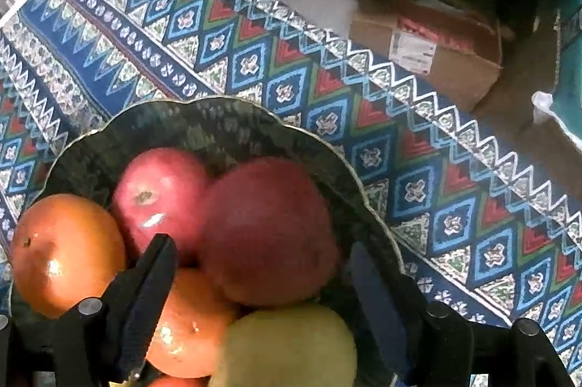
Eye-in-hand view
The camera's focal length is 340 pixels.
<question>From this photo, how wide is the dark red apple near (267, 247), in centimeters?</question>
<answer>About 6.5 cm, judging by the image.</answer>
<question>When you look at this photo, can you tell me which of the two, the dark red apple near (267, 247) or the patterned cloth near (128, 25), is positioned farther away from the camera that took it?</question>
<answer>the patterned cloth</answer>
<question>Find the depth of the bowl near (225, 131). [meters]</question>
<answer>0.198 m.</answer>
